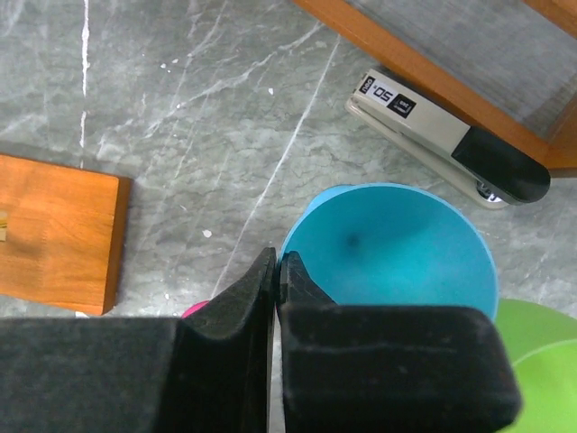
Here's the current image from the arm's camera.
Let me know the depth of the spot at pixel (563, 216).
0.28 m
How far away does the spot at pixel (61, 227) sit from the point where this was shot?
0.29 m
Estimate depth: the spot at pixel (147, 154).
0.30 m
